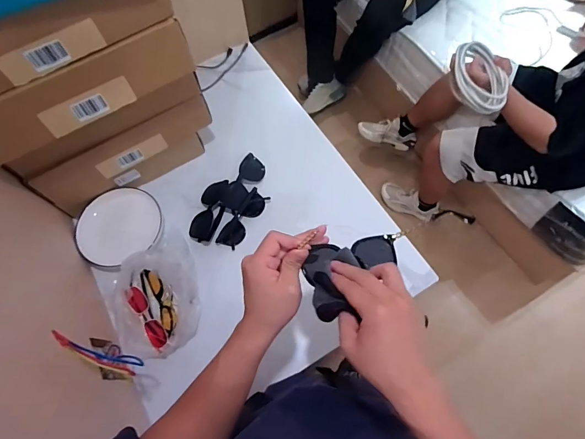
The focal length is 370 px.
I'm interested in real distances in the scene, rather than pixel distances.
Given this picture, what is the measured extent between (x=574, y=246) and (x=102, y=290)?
57.11 inches

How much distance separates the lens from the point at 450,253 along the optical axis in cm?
167.2

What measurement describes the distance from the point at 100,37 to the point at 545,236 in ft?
4.968

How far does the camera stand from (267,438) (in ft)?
1.222

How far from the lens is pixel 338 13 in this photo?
5.955ft

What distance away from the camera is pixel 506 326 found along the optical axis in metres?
1.490

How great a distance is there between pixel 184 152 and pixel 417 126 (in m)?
1.158

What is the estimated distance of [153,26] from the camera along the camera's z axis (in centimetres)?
55.4

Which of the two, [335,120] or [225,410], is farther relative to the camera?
[335,120]

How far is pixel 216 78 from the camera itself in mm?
943

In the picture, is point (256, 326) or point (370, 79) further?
point (370, 79)

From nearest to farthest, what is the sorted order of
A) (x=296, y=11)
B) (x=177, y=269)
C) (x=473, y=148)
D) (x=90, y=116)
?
(x=90, y=116)
(x=177, y=269)
(x=473, y=148)
(x=296, y=11)

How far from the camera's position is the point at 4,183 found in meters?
0.629

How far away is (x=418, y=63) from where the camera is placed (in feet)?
5.214

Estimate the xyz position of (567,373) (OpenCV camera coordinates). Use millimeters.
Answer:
(1072, 598, 1430)

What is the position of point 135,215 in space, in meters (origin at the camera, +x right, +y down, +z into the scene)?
(-0.335, -0.008, 0.783)

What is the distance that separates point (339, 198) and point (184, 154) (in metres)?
0.362

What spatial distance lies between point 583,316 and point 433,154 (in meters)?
0.889

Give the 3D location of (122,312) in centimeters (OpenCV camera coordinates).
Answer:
(-30.0, 16.4, 64.6)

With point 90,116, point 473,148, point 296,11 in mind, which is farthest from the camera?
point 296,11

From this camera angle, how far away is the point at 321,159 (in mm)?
833

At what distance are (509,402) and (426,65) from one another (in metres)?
1.398

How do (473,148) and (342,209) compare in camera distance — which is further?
(473,148)
